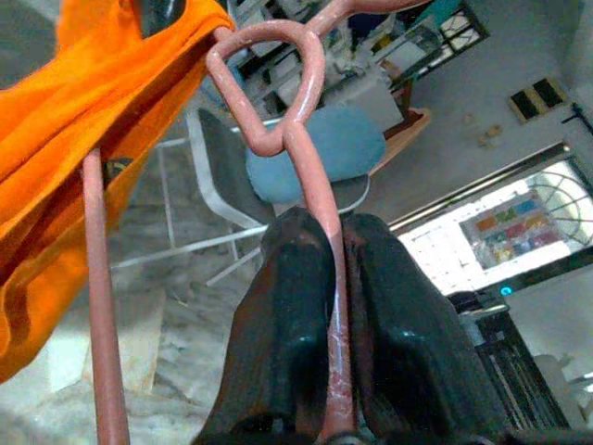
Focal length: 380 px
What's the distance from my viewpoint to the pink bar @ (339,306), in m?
0.078 m
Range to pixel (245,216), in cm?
102.0 cm
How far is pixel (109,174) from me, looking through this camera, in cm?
16.4 cm
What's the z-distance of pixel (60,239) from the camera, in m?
0.162 m
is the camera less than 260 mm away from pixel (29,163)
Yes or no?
yes
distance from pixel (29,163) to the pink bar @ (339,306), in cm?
14.4 cm
